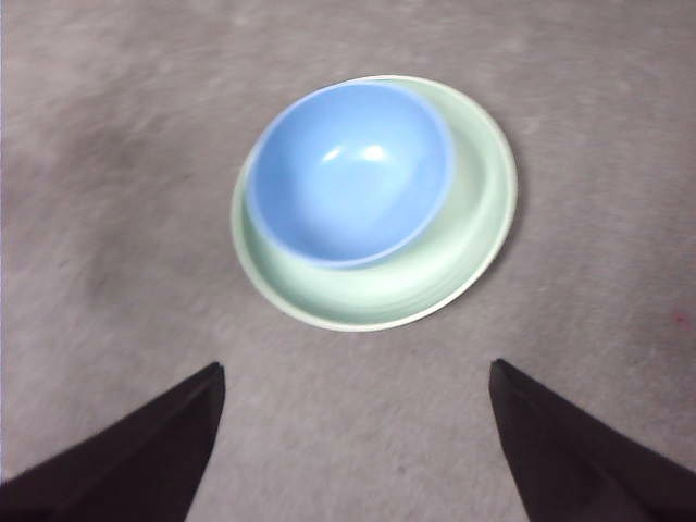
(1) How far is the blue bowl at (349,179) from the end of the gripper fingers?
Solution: Approx. 278 millimeters
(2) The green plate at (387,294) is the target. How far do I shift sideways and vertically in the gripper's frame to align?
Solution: Right: 21 millimeters; down: 74 millimeters
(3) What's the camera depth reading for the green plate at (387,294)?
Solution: Approx. 342 millimeters
